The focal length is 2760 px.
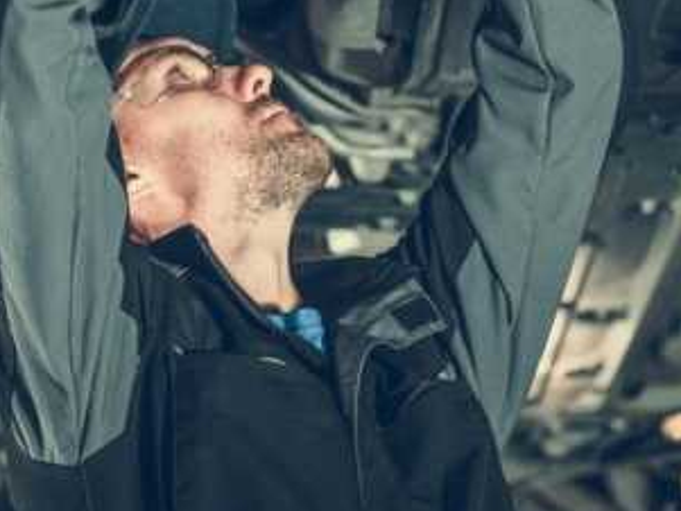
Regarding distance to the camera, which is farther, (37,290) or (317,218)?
(317,218)

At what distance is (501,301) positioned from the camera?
3164 millimetres

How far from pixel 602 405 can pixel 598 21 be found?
6.08 ft

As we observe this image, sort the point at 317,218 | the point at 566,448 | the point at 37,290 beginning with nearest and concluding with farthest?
the point at 37,290 → the point at 317,218 → the point at 566,448

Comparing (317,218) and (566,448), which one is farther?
(566,448)

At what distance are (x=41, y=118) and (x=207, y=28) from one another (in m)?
0.63

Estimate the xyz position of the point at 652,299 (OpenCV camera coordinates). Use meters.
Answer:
(0.50, 0.07, 4.51)

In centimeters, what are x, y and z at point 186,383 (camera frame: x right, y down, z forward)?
(-16, 14, 294)

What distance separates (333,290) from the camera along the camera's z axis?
3255 millimetres

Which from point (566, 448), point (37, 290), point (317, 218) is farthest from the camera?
point (566, 448)

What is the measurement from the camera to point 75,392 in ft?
9.43

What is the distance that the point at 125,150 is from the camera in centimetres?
330

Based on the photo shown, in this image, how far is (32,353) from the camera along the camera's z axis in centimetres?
285

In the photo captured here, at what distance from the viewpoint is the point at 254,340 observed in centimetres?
301

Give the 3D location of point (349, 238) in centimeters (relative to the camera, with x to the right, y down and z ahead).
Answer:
(1, -3, 422)

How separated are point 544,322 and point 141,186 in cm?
51

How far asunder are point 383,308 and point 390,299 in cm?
1

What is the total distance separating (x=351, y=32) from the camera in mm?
3639

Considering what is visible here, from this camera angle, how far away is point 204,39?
3.38 meters

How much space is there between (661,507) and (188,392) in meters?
2.47

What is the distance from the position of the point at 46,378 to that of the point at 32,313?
8 cm

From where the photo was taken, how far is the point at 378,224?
4.19 m
